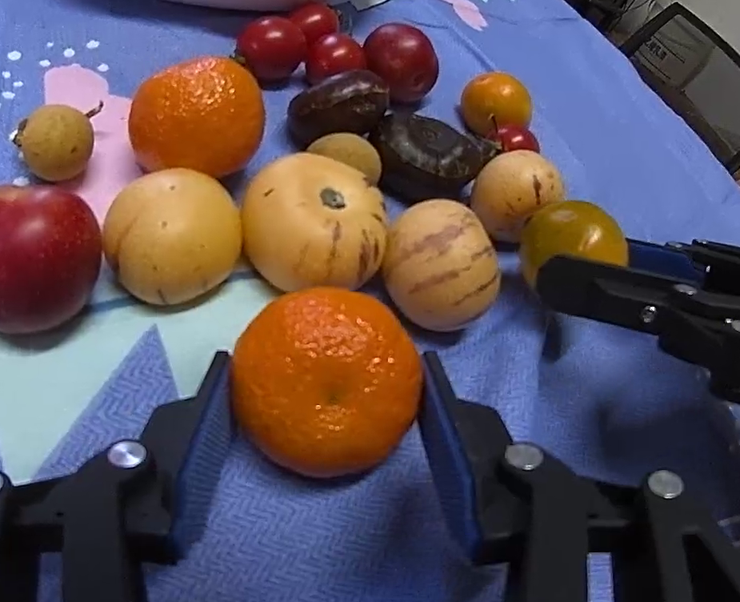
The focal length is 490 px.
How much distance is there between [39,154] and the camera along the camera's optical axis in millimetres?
120

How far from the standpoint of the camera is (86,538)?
0.05 metres

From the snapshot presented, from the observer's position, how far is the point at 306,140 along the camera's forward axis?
180mm

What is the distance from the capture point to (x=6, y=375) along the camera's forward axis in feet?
0.32

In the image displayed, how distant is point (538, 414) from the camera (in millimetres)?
156

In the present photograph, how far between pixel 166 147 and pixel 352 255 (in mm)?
64

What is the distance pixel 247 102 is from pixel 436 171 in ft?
0.25

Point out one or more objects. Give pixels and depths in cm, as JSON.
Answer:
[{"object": "green-orange tomato", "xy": [570, 227], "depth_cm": 15.1}, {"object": "mandarin", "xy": [327, 379], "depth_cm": 10.3}]

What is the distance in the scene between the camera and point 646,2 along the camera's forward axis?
1.22m

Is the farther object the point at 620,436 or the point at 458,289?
the point at 620,436

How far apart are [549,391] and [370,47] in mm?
170

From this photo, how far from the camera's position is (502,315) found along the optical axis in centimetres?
17.2

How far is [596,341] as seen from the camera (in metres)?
0.19

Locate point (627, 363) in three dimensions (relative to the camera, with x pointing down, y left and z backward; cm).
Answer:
(2.9, -10.9, -18.7)

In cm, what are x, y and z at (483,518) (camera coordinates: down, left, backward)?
(3.4, -1.8, -6.9)

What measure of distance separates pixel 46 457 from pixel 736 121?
1.79 meters

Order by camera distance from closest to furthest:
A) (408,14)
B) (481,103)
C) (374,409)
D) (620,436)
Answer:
(374,409)
(620,436)
(481,103)
(408,14)

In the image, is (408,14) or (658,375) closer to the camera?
(658,375)
